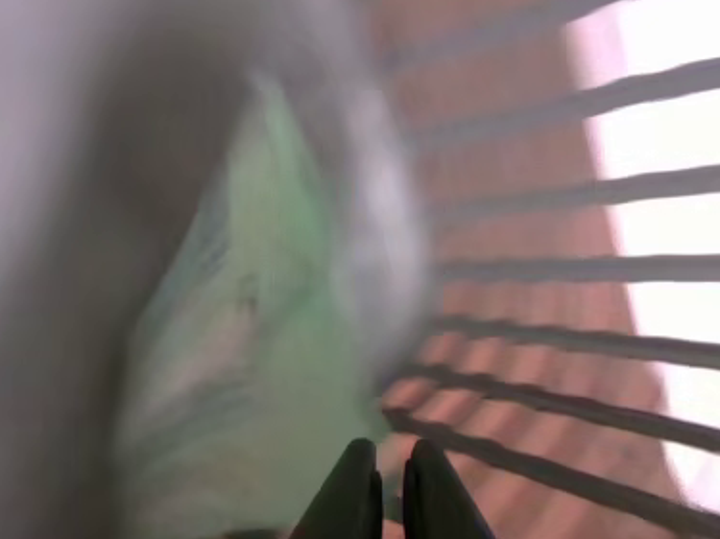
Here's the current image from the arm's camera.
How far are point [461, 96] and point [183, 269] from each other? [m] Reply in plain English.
The estimated distance from point [183, 269] to point [461, 96] is 0.133 meters.
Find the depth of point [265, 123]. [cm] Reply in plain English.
Relative to the camera, point [265, 123] sits at a depth of 26.2 centimeters.
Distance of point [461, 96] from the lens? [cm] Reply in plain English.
Relative to the camera, point [461, 96] sits at a depth of 25.9 centimeters.
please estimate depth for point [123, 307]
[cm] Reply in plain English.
The camera is separated from point [123, 307] by 22.3 centimeters.
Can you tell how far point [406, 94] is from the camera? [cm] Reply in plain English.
The camera sees point [406, 94] at a depth of 27.5 centimeters.
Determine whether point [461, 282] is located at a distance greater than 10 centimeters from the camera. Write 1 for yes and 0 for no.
1
